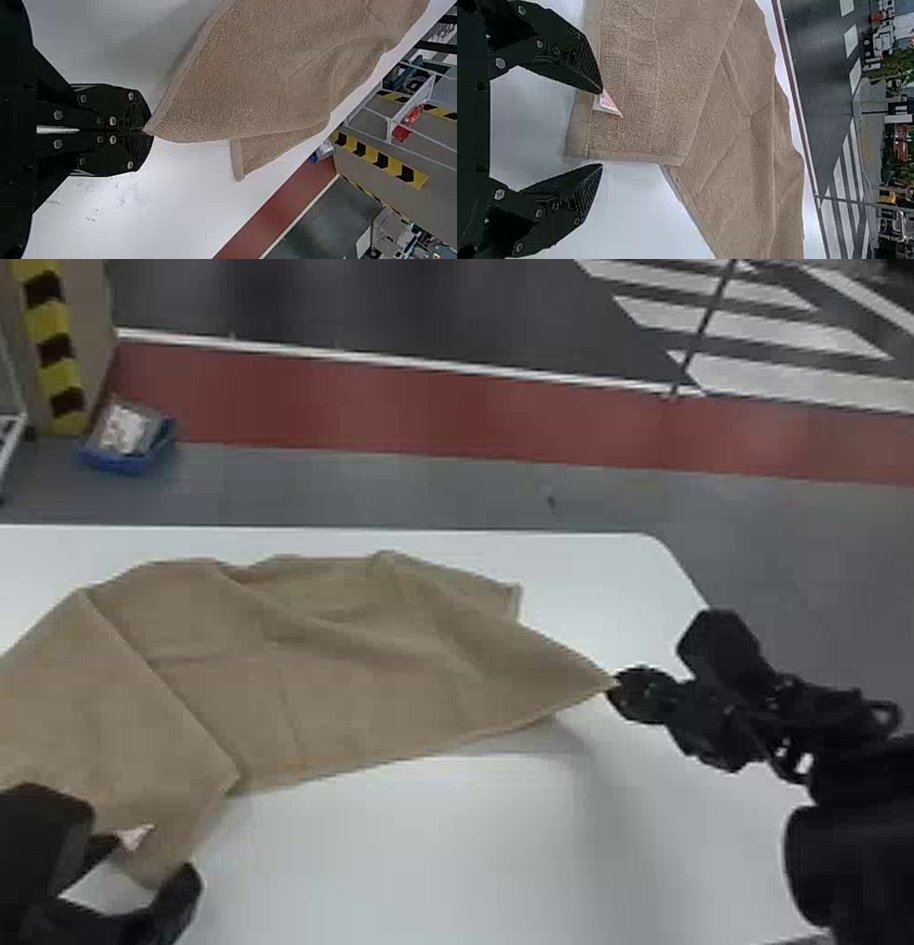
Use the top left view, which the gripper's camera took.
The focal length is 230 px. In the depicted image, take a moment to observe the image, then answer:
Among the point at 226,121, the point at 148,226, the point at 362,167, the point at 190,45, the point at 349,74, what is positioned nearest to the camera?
the point at 190,45

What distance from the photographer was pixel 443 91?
2095 mm

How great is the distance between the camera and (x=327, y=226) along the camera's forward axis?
360.9 centimetres

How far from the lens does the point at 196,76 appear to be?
25.6cm

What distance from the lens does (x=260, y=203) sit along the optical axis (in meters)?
0.464

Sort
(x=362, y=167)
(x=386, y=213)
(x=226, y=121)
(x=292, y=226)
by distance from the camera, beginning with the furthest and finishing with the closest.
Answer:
(x=386, y=213) → (x=292, y=226) → (x=362, y=167) → (x=226, y=121)

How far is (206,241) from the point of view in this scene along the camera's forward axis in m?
0.417

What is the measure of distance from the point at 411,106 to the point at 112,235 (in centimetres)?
212.0

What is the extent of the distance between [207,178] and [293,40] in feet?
0.743

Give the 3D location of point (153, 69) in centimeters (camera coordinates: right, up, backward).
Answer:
(-7.8, 5.9, -23.3)

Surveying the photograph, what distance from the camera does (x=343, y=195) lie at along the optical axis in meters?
3.354

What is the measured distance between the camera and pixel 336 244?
439.2 cm

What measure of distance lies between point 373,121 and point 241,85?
7.206ft

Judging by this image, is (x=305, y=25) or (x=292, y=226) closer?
(x=305, y=25)

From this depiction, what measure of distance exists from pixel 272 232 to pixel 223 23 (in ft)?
8.583

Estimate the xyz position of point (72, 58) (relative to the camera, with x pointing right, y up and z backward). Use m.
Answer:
(-0.132, 0.058, -0.192)

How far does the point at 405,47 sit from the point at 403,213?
7.543 ft

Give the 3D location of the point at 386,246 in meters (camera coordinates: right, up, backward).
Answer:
(4.221, -3.228, -6.336)

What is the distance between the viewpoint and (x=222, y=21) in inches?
9.75

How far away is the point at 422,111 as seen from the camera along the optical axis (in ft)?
5.871

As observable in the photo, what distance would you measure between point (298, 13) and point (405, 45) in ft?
1.290

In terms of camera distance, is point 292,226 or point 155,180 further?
point 292,226
